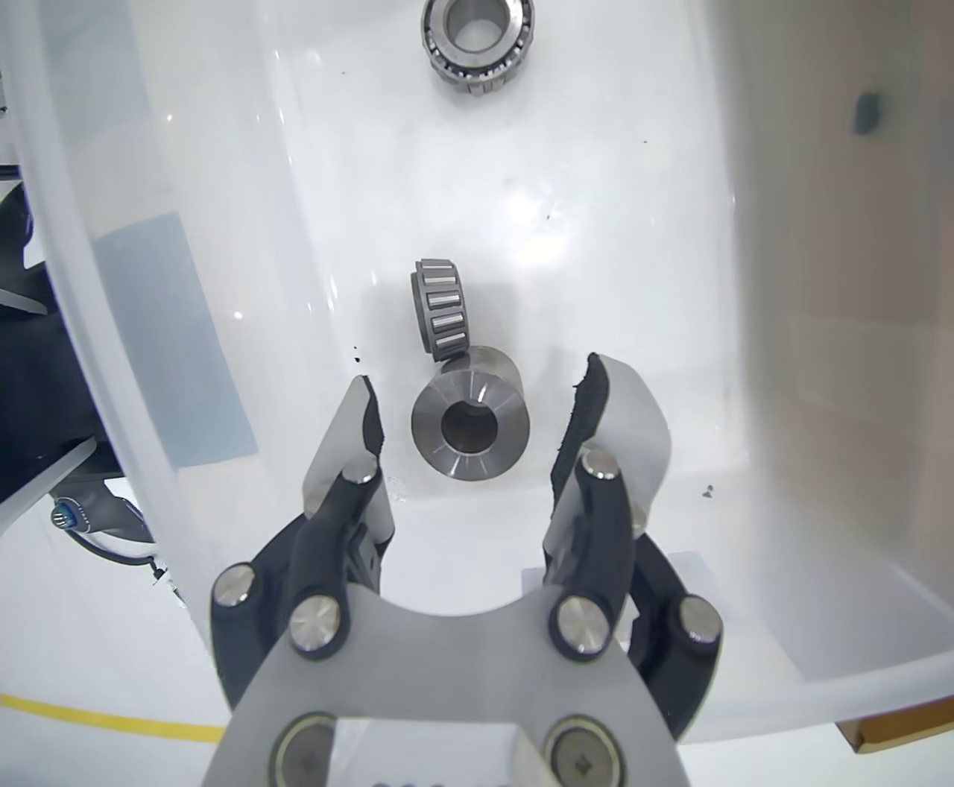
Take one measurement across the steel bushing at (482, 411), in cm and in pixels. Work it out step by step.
Actual span ~ 3.7 cm
Endpoints: (411, 428), (524, 402)
Span in pixels = sqrt((524 - 411)**2 + (428 - 402)**2) = 116 px
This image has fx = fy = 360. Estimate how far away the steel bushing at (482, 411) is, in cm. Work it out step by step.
Depth = focal length * actual span / span in pixels = 360 * 3.7 / 116 = 11.5 cm
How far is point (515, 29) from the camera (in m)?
0.11
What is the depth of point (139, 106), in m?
0.14
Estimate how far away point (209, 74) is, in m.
0.14
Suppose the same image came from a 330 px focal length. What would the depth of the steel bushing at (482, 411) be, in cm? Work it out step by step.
Depth = focal length * actual span / span in pixels = 330 * 3.7 / 116 = 10.5 cm
